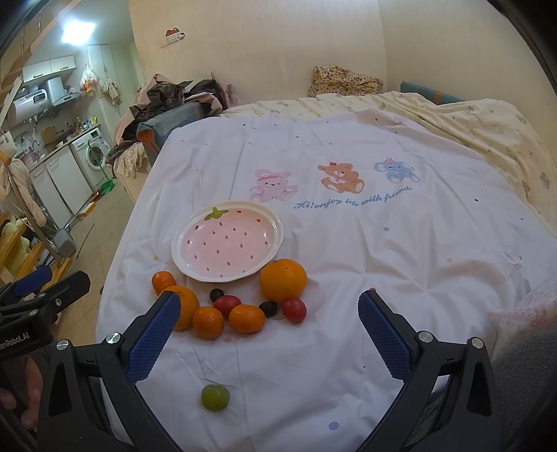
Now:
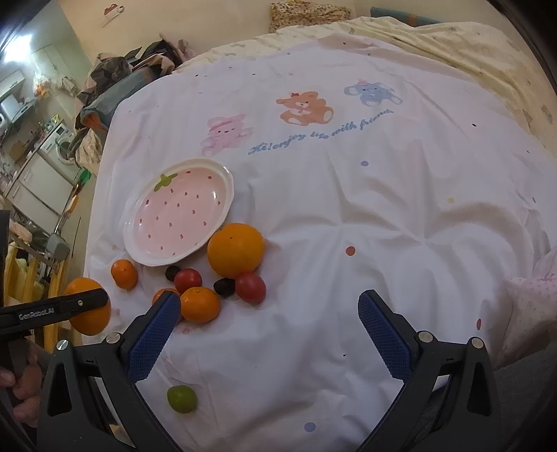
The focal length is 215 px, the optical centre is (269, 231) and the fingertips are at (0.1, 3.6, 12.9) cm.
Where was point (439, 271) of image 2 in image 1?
[437, 309]
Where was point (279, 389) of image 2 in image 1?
[312, 391]
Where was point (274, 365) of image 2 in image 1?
[310, 370]
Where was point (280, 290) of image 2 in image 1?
[317, 314]
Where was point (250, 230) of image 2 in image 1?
[298, 266]
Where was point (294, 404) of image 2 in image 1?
[322, 405]
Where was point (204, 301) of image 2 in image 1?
[254, 315]
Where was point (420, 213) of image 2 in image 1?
[425, 269]
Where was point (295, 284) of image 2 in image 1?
[330, 311]
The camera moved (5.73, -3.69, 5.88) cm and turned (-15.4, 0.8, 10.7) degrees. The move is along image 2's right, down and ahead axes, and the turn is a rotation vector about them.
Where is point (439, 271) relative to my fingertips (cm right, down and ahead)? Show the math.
Same point in image 1: (437, 309)
Lens distortion: too large to triangulate
Depth ≈ 16.3 cm
Right of the camera ≈ 17.0 cm
Down from the camera ≈ 4.1 cm
From the fingertips = (right, down, depth) - fingertips = (17.0, 4.1, 16.3) - (0.1, 3.6, 12.9) = (16.9, 0.5, 3.4) cm
Between the fingers? no
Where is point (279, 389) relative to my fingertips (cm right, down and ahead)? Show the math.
Same point in image 1: (312, 391)
Lens distortion: large, but it has little effect on this depth
Corrected for the turn = (312, 391) rotated by (15.4, -0.8, -10.7) degrees = (323, 306)
Shift in y = 306 - 389 = -83 px
Pixels from centre = 306 - 231 = 75 px
Depth = (focal length * move down - pixels from centre * move ahead) / shift = (215 * (-3.69) - 75 * 5.88) / (-83) = (-793.35 - 441) / (-83) = -1234.35 / (-83) = 14.9 cm
Right of the camera ≈ 0.8 cm
Down from the camera ≈ 13.8 cm
From the fingertips = (right, down, depth) - fingertips = (0.8, 13.8, 14.9) - (0.1, 3.6, 12.9) = (0.7, 10.2, 2.0) cm
Between the fingers? no
